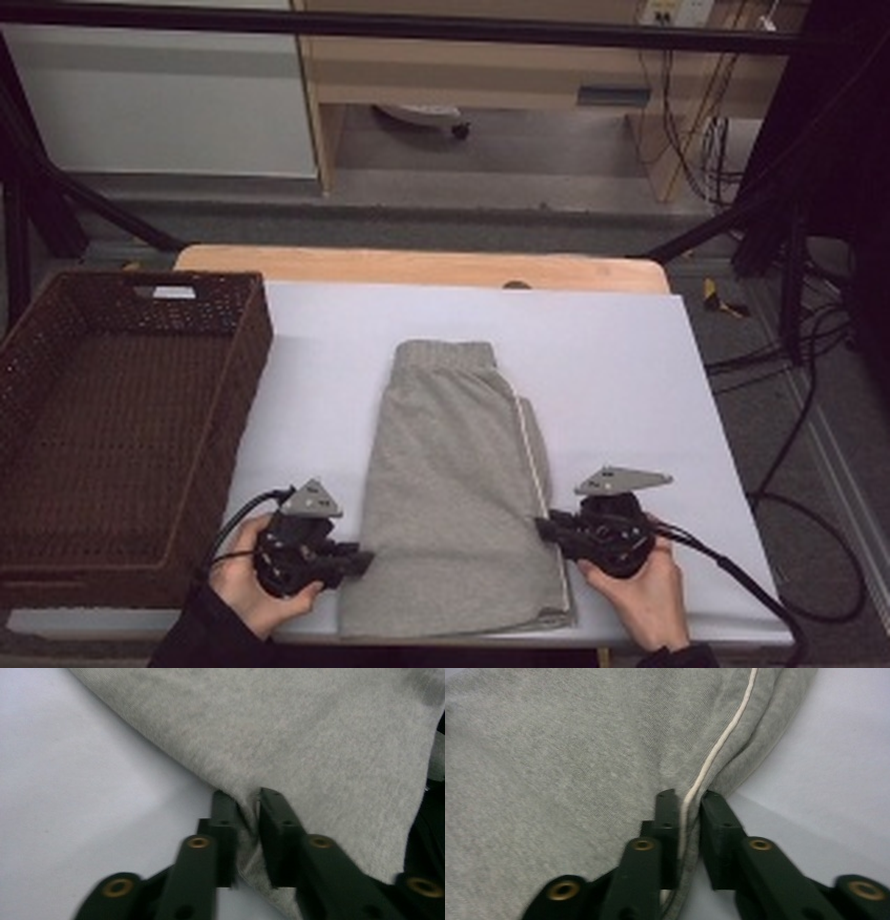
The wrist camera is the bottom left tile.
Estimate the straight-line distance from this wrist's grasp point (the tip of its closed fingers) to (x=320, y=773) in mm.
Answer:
49

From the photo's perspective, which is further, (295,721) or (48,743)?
(295,721)

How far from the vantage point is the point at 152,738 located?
0.100 meters

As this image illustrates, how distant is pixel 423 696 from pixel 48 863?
0.293m

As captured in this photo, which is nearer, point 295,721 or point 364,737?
point 295,721

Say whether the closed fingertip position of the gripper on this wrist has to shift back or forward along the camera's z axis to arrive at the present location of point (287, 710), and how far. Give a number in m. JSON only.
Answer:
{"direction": "forward", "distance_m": 0.022}

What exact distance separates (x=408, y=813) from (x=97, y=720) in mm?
186

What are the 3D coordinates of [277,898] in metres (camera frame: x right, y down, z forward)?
(0.022, 0.042, 0.092)

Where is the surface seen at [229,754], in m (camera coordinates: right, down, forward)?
(0.003, -0.017, 0.099)

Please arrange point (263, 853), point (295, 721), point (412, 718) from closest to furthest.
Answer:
1. point (263, 853)
2. point (295, 721)
3. point (412, 718)

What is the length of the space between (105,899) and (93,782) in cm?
7.2

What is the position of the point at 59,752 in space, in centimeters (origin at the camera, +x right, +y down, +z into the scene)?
(-7.9, -2.0, 10.9)

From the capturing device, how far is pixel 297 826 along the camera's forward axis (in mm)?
73

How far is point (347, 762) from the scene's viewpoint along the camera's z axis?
13.9 cm

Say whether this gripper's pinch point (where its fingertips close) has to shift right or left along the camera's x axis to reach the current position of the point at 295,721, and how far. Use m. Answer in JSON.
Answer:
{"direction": "right", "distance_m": 0.033}

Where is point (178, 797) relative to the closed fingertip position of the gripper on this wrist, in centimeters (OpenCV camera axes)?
(-3.2, -0.6, 0.1)

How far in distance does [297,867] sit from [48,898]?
0.311 ft

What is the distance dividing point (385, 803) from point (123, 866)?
0.484ft

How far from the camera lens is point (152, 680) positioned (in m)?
0.100

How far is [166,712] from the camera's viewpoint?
97 mm

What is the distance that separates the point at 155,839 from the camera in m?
0.106

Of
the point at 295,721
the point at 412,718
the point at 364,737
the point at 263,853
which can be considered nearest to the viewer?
the point at 263,853

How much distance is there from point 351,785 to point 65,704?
16.3cm

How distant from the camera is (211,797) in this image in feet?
0.335

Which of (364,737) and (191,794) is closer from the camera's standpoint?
(191,794)

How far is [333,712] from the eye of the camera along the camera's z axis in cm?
15.8

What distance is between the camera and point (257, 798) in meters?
0.101
